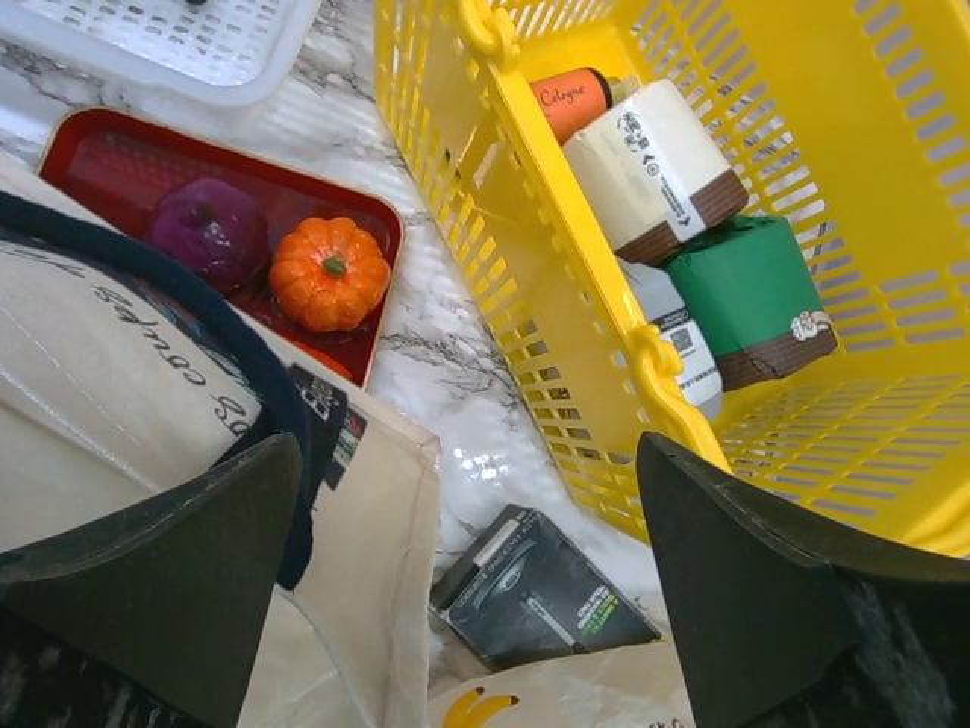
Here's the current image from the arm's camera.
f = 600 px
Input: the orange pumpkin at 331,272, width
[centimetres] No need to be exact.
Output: 7 centimetres wide.
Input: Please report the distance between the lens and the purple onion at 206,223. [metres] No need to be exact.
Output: Estimated at 0.37 metres.
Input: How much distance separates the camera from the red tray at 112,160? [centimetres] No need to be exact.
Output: I'd estimate 41 centimetres.
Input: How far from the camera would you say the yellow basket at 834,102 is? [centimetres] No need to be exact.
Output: 43 centimetres, roughly.
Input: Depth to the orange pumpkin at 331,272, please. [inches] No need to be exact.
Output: About 16 inches.
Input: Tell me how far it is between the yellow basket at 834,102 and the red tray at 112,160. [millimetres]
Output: Best guess: 516 millimetres.
